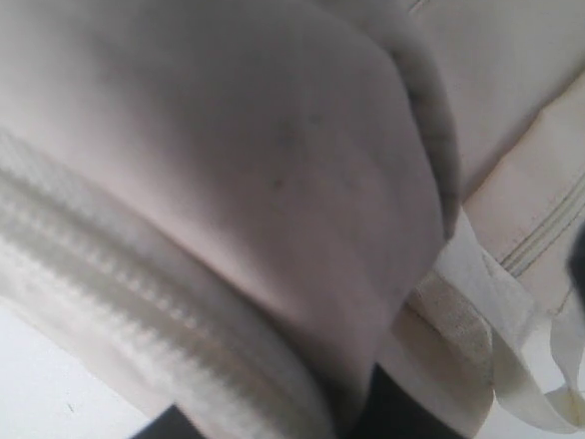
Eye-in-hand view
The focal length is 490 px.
Along the optical axis, the surface at x=536, y=184 lies beyond the surface at x=194, y=398 by 5.3 in.
Along the optical axis, the surface at x=552, y=227 lies beyond the surface at x=339, y=376 by 4.8 in.
Seen from the camera, the surface at x=527, y=34 lies at a depth of 8.0 in.
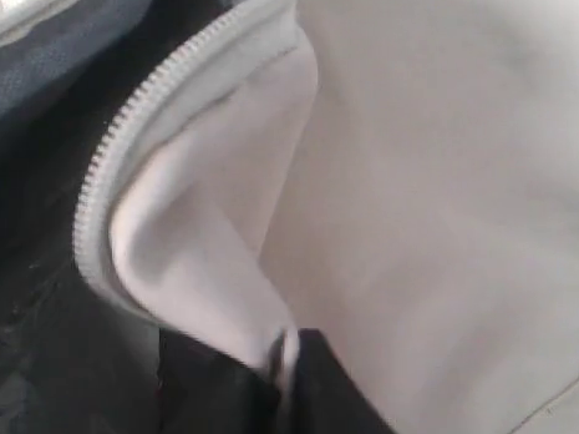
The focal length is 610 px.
Along the optical axis, the surface at x=427, y=287 lies beyond the surface at x=157, y=387 by 1.4 in.
Seen from the camera, the surface at x=370, y=332 lies at a depth of 9.1 in.
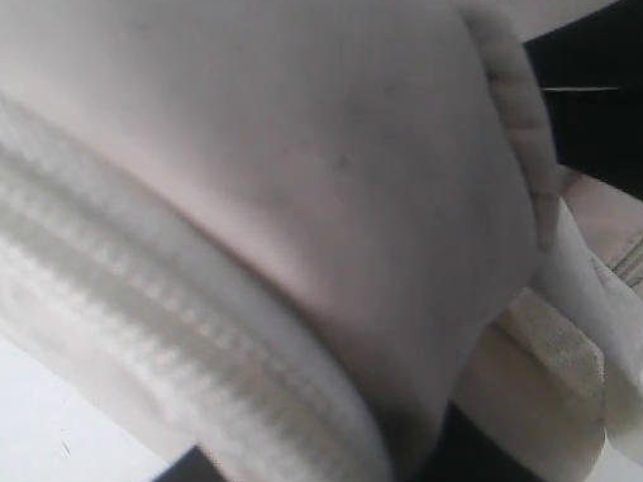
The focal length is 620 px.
Along the optical axis, the surface at x=568, y=428 lies beyond the surface at x=366, y=348 by 4.8 in.
Seen from the camera, the surface at x=555, y=430 lies at a depth of 7.7 in.
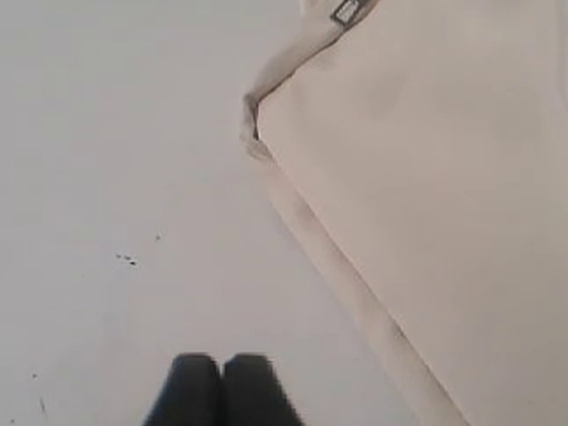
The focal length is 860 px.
Seen from the camera, the surface at x=95, y=240 lies at a depth of 12.4 in.
